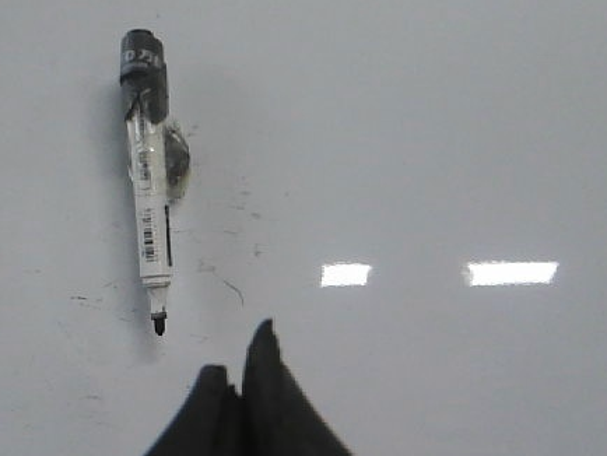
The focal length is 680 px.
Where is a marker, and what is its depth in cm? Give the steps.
Position in the image: (154, 133)
Edges: (146, 30), (169, 285)
Size in the image = √((169 - 146)² + (285 - 30)²) = 256 px
Real size ≈ 11.5 cm
Distance from the camera = focal length · real size / size in the image = 680 · 11.5 / 256 = 30.5 cm
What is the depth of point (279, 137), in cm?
33.4
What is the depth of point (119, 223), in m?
0.33
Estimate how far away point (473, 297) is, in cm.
32.2
